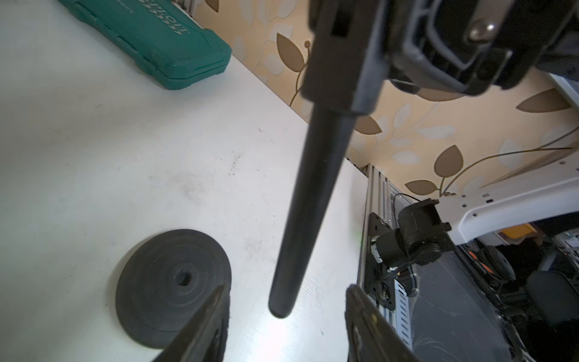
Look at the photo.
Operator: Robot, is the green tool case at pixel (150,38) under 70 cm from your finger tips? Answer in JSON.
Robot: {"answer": true}
